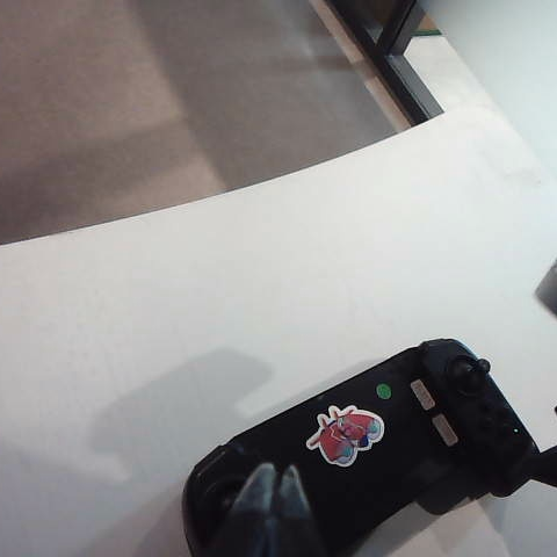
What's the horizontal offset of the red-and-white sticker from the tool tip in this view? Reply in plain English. From here, 0.019 m to the right.
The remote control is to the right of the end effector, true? Yes.
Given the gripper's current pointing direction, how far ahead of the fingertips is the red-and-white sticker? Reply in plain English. 0.165 m more.
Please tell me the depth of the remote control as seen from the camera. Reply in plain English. Maybe 0.306 m.
